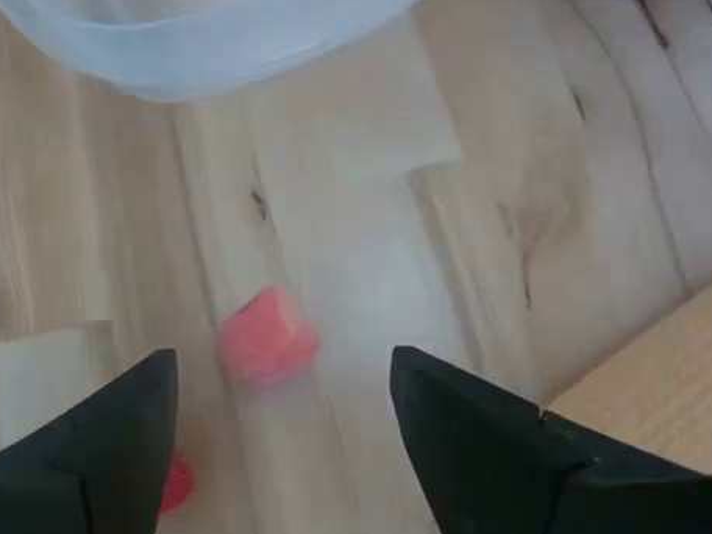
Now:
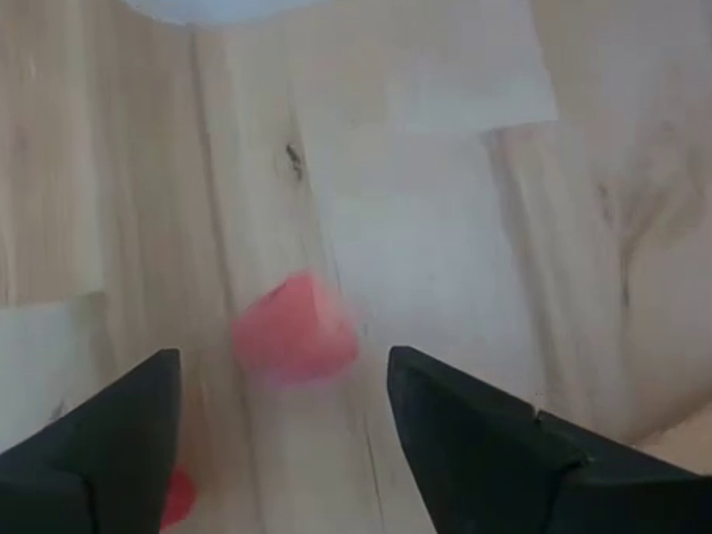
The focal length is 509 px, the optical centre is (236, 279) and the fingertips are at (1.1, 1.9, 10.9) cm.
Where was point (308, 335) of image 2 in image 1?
[278, 337]
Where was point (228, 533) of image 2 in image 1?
[223, 512]
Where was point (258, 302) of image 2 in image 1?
[235, 313]
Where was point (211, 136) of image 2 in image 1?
[190, 187]
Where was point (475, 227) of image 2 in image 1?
[405, 246]
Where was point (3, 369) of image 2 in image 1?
[26, 390]
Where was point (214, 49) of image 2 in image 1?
[189, 119]
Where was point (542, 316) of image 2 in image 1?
[465, 314]
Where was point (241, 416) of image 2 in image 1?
[228, 408]
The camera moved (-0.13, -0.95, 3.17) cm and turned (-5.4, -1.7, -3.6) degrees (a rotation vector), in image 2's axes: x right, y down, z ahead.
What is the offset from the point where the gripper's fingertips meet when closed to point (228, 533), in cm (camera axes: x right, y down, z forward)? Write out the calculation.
In image 1: (223, 512)
Lens distortion: small
Corrected for the turn = (223, 512) rotated by (5.4, 1.7, 3.6) degrees = (226, 455)
Disparity in y = 455 - 533 = -78 px
Pixels from centre = 455 - 279 = 176 px
Depth = (focal length * move down - pixels from centre * move ahead) / disparity = (509 * (-0.95) - 176 * 3.17) / (-78) = (-483.55 - 557.92) / (-78) = -1041.47 / (-78) = 13.4 cm
Right of the camera = (x - centre x) * depth / focal length = (228 - 236) * 13.4 / 509 = -0.2 cm
Down from the camera = (y - centre y) * depth / focal length = (533 - 279) * 13.4 / 509 = 6.7 cm
From the fingertips = (right, down, depth) - fingertips = (-0.2, 6.7, 13.4) - (1.1, 1.9, 10.9) = (-1.3, 4.8, 2.5) cm
Between the fingers? no
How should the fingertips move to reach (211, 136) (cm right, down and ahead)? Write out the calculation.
In image 1: (190, 187)
Lens distortion: small
Corrected for the turn = (190, 187) rotated by (5.4, 1.7, 3.6) degrees = (212, 134)
Disparity in y = 134 - 136 = -2 px, too small to triangulate
Depth by eye ≈ 15.0 cm
Right of the camera = (x - centre x) * depth / focal length = (211 - 236) * 15.0 / 509 = -0.7 cm
Down from the camera = (y - centre y) * depth / focal length = (136 - 279) * 15.0 / 509 = -4.2 cm
From the fingertips = (right, down, depth) - fingertips = (-0.7, -4.2, 15.0) - (1.1, 1.9, 10.9) = (-1.8, -6.1, 4.1) cm
Between the fingers? no
